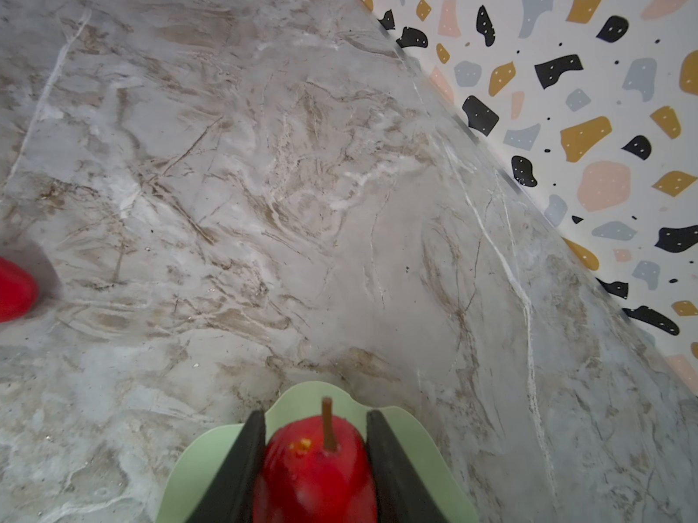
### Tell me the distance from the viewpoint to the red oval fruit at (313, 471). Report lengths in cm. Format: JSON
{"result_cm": 7.1}

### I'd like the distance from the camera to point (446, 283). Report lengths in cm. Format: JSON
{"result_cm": 34.1}

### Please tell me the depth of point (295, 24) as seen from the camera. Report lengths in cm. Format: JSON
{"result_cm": 38.4}

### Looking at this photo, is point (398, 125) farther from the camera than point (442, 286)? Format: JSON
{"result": true}

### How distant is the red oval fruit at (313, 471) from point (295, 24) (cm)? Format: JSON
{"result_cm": 46.9}

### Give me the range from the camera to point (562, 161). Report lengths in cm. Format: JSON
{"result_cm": 41.8}

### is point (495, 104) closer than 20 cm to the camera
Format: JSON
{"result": false}

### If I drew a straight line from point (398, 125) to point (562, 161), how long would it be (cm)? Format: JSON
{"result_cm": 21.9}

